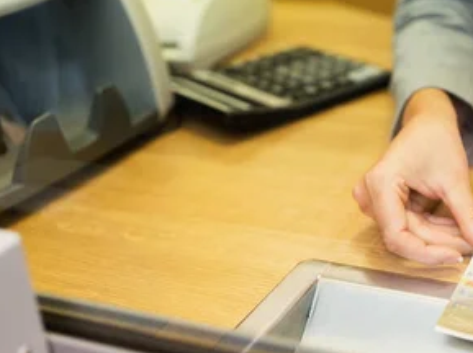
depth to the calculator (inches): 40.8
